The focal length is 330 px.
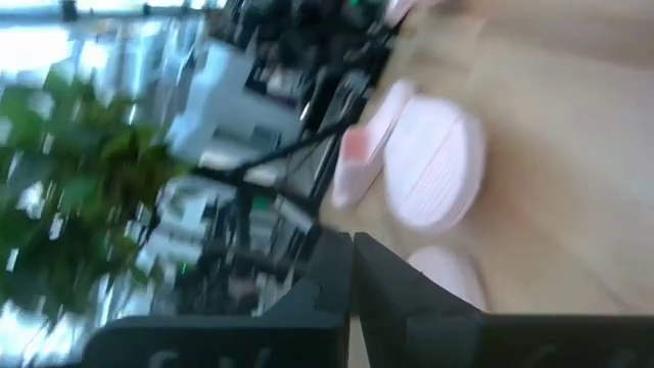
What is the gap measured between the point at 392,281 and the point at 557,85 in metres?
0.265

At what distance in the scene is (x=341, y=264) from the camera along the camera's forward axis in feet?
0.265

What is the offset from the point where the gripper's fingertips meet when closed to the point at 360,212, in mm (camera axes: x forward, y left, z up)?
(456, -49, -25)

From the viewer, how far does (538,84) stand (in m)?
0.273

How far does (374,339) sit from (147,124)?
340mm

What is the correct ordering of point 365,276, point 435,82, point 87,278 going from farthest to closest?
point 435,82 → point 87,278 → point 365,276

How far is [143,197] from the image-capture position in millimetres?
334

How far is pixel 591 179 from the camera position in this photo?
20.8cm

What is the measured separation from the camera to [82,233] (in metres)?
0.306

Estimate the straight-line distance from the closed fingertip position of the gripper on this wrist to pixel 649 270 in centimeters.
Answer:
16.6

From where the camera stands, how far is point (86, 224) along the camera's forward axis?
1.007 ft

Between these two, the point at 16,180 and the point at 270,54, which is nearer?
the point at 16,180

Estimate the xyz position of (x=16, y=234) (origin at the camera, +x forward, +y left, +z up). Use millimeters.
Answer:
(279, 262, -41)

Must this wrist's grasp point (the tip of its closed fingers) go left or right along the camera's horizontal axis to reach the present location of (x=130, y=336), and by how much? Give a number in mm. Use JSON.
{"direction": "left", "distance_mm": 32}

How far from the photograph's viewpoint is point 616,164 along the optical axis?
0.196 meters

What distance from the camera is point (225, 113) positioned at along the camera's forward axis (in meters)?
4.169

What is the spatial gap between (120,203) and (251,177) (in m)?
0.487

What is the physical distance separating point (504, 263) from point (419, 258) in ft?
0.256

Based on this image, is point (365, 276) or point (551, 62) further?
point (551, 62)

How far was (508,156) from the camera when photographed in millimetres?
281

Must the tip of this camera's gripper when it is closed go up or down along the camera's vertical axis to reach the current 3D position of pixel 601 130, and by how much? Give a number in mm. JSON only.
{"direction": "up", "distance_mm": 55}

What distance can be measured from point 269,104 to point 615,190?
4307mm

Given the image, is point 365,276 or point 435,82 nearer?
point 365,276

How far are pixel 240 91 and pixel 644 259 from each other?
4378mm

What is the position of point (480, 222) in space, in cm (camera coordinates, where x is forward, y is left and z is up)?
(28.8, -13.5, -3.1)

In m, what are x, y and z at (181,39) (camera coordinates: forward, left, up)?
(4.041, 1.764, 1.805)

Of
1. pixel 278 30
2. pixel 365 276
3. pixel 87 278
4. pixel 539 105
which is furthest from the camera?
pixel 278 30
